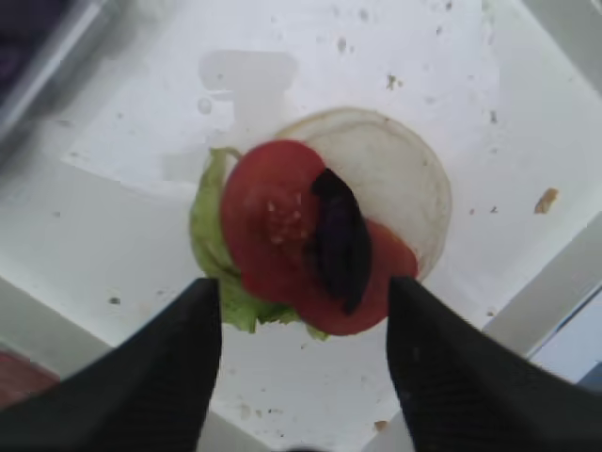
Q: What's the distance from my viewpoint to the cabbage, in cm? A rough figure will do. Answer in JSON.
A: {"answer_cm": 17}
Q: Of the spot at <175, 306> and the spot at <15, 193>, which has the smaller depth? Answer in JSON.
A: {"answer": "spot at <175, 306>"}
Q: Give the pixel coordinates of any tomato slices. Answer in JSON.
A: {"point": [268, 221]}
